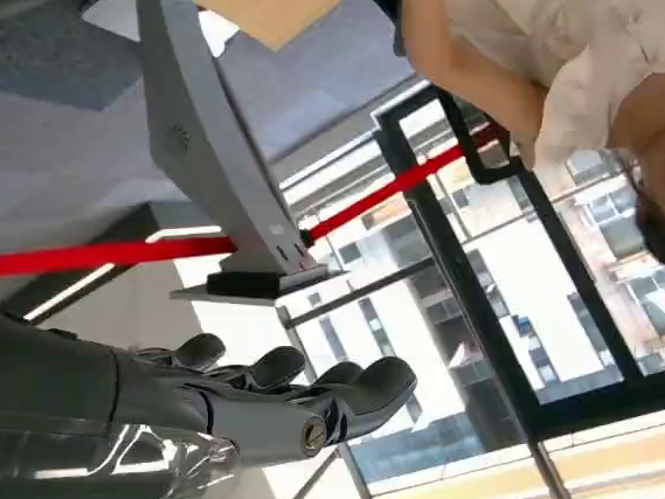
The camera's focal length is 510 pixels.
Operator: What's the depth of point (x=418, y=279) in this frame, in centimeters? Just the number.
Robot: 372.3
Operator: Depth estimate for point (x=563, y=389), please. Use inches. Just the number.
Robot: 128.9
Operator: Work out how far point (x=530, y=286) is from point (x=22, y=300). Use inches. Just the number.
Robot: 144.0
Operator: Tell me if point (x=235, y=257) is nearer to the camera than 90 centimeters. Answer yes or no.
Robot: No
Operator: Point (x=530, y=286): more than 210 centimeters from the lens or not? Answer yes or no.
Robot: Yes
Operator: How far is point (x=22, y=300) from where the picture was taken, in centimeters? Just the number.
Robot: 367.6
